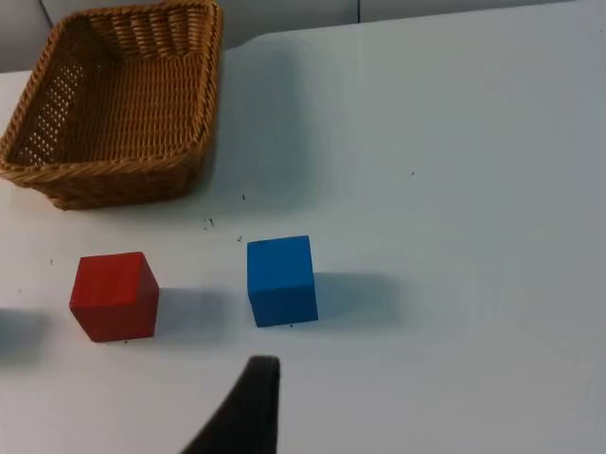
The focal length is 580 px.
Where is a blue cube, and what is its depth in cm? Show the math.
Location: (281, 280)
Endpoints: (275, 238), (285, 325)
Size in the image = √((285 - 275)² + (325 - 238)²) = 88 px
Real size ≈ 7.0 cm
Depth = focal length · real size / size in the image = 580 · 7.0 / 88 = 46.1 cm
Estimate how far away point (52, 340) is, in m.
0.477
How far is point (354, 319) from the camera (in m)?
0.466
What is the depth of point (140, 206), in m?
0.572
